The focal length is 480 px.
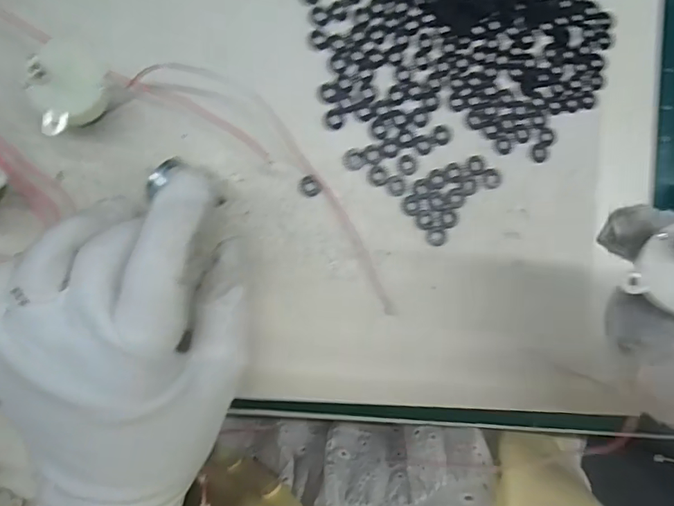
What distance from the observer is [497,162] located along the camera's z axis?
25.7cm

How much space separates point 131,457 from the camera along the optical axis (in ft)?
0.591

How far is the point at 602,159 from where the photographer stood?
0.886 ft

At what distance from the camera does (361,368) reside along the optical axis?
23.9 centimetres

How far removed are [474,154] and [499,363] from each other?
0.365ft

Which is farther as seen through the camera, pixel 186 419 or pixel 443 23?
pixel 443 23

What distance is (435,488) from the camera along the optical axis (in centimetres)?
24.3

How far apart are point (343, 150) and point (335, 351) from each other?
0.331 ft

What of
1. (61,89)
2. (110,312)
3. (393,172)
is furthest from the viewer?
(393,172)

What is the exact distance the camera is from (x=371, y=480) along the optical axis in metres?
0.266

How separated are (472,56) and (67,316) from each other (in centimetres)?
23.0

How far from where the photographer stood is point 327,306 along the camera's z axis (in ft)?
0.784

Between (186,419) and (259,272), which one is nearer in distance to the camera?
(186,419)

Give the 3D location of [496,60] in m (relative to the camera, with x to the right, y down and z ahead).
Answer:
(0.087, -0.105, 0.260)

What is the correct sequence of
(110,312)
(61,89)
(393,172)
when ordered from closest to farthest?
(110,312), (61,89), (393,172)

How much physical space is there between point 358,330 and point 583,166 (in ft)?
0.515

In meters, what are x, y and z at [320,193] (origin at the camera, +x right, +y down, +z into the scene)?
(-0.008, -0.030, 0.241)

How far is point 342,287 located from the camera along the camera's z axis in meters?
0.241

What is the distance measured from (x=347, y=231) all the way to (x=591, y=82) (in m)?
0.163

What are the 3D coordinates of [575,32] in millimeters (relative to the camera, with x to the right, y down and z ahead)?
(133, -123, 266)

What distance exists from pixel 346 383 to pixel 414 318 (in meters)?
0.048

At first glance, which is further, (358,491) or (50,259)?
(358,491)

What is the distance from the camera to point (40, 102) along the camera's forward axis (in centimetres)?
19.7
